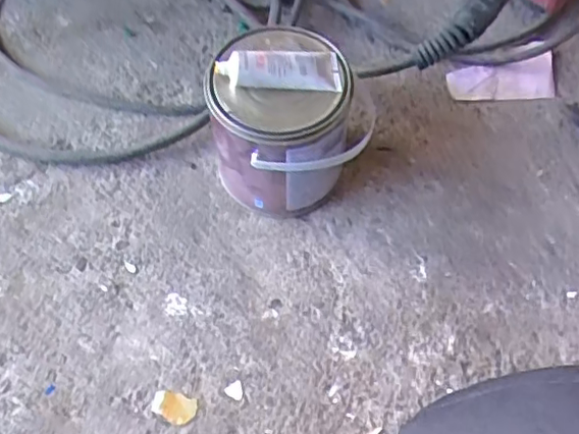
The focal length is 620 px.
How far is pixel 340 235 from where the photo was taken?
0.77 meters

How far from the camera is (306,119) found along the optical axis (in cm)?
64.3

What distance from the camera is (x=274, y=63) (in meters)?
0.64

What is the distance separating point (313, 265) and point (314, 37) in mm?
263

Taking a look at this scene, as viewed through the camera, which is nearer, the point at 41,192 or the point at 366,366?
the point at 366,366

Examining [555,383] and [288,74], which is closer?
[555,383]

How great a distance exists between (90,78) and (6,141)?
0.14 metres

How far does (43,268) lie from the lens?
75.1 cm

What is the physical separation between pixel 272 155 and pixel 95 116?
0.32m

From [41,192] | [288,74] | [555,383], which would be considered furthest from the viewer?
[41,192]

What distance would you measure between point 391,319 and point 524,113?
0.37m

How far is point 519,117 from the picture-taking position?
86.6cm

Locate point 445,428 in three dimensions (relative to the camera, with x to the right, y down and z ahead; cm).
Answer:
(13.3, 18.0, 52.7)

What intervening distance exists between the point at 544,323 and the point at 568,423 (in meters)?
0.30

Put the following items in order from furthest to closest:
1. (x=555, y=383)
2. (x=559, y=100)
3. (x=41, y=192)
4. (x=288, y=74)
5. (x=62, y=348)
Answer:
(x=559, y=100)
(x=41, y=192)
(x=62, y=348)
(x=288, y=74)
(x=555, y=383)

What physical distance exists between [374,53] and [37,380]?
610 millimetres

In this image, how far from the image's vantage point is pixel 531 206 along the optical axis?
800 millimetres

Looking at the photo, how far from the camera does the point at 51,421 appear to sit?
26.50 inches

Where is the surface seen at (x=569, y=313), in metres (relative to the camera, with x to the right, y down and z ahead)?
(0.330, 0.114, 0.727)

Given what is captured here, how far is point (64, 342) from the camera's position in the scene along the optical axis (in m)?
0.71

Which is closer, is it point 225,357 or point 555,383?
point 555,383

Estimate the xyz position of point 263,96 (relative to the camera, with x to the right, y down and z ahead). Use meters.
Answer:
(-0.027, -0.124, 0.642)

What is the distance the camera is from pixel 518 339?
707mm
